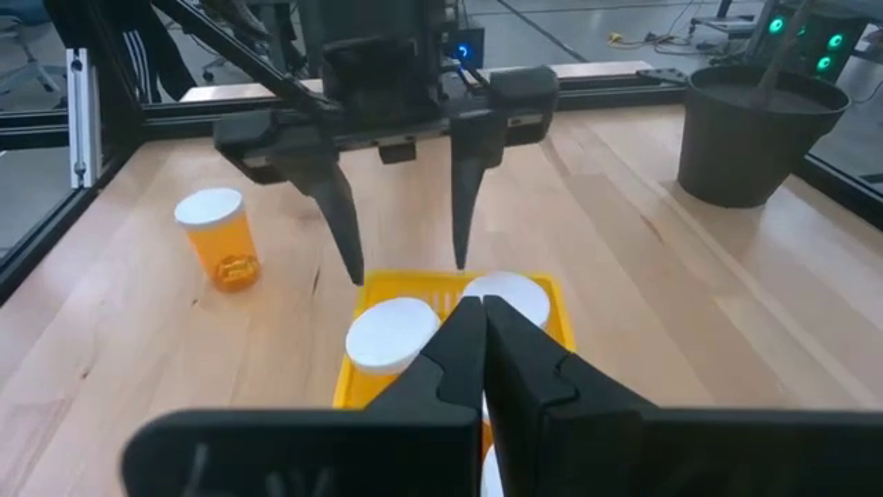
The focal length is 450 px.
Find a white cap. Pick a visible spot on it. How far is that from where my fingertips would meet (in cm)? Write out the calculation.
Where the fingertips would meet: pixel (485, 326), depth ≈ 10.9 cm
White cap: pixel (210, 207), depth ≈ 30.2 cm
Ahead = object depth − fingertip depth = 30.2 − 10.9 = 19.3 cm
Right of the fingertips ≈ -16.7 cm
Down from the fingertips ≈ -4.7 cm
Total distance = √(ahead² + right² + down²) = √(19.3² + (-16.7)² + (-4.7)²) = 26.0 cm
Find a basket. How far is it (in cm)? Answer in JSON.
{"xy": [433, 287], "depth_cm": 26.5}
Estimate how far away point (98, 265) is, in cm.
35.9
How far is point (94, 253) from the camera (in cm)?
37.0
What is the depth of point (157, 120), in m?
0.538
